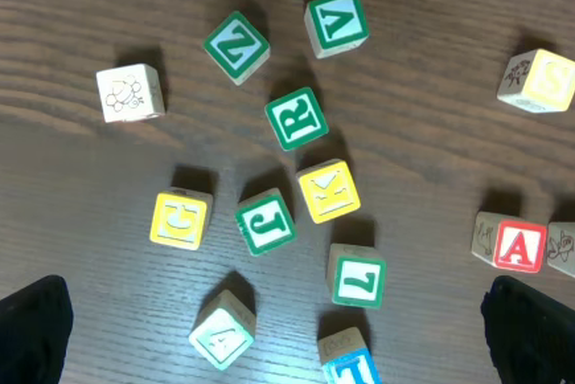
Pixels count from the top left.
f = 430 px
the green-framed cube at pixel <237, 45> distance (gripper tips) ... 18.5 centimeters
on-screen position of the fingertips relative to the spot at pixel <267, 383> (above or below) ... above
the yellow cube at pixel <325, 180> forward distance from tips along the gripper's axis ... 15.1 centimeters
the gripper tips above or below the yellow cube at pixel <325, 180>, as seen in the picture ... below
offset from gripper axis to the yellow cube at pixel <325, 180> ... 3.1 centimeters to the right; 5.7 centimeters down
